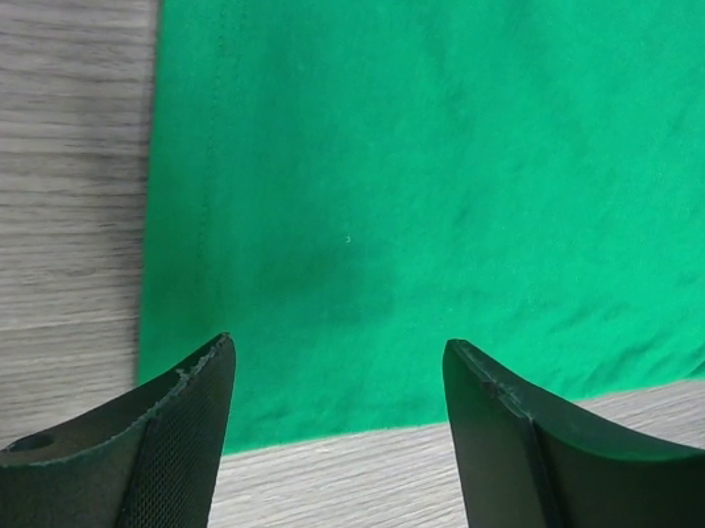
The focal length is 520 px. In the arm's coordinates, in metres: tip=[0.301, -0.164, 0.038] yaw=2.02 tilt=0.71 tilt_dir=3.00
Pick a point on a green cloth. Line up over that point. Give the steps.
Green cloth: pixel (515, 159)
Spot straight below the gripper: (310, 318)
Error right in the image: about 0.079 m
Error up in the image: about 0.049 m
Image right, in the arm's axes = (cos(yaw), sin(yaw)) = (cos(2.02), sin(2.02)) = (-0.434, 0.901)
Image up, in the arm's axes = (-sin(yaw), cos(yaw)) = (-0.901, -0.434)
Move = error right * image right + error up * image up = 0.079 * (-0.434, 0.901) + 0.049 * (-0.901, -0.434) = (-0.078, 0.050) m
Target = tip + move = (0.301, -0.164) + (-0.078, 0.050) = (0.223, -0.114) m
Length of the move = sqrt((-0.078)^2 + 0.050^2) = 0.093 m
Lined up already (within 0.02 m)? 0.093 >= 0.02, so no
